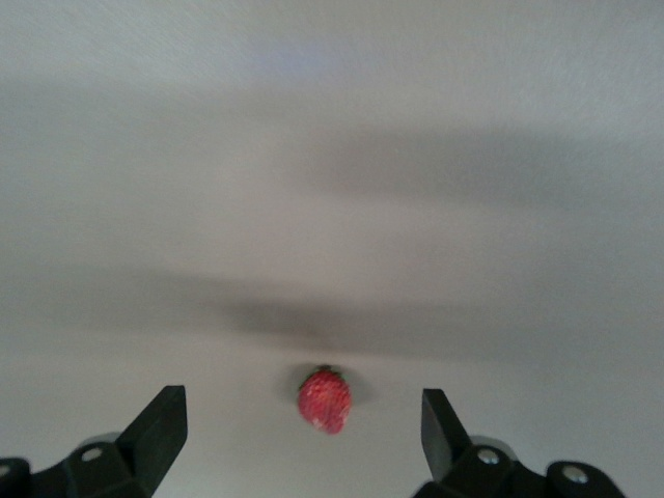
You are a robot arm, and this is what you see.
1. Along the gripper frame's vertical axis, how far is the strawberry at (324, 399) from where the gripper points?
26 millimetres down
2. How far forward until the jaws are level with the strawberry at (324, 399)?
48 millimetres
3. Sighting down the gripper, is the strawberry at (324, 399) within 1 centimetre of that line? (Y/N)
N
